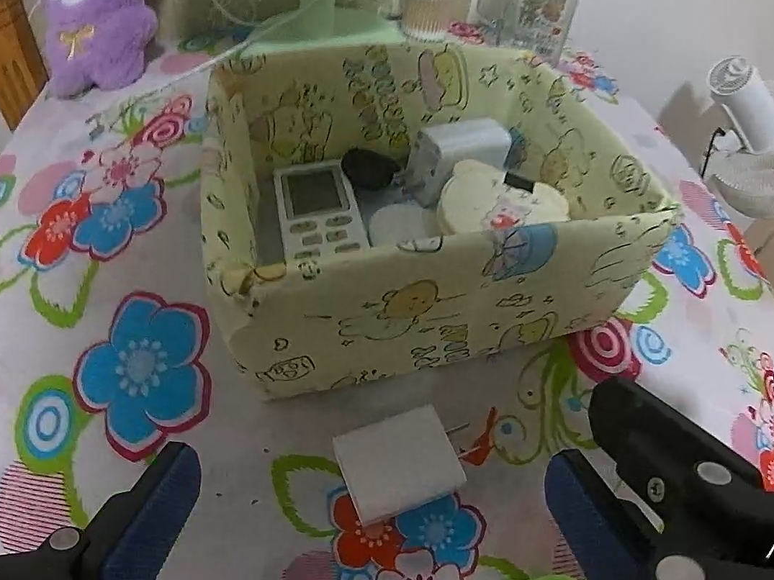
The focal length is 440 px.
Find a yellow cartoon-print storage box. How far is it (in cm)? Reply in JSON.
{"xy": [437, 317], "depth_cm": 16.4}
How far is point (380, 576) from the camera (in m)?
0.170
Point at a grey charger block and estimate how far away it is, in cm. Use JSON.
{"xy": [459, 148], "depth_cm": 23.5}
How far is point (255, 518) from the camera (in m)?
0.179
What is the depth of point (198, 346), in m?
0.221
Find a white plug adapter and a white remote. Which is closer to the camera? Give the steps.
White plug adapter: pixel (401, 472), depth ≈ 17.0 cm
White remote: pixel (318, 213), depth ≈ 23.4 cm
Comparison: 17.0 < 23.4
Answer: white plug adapter
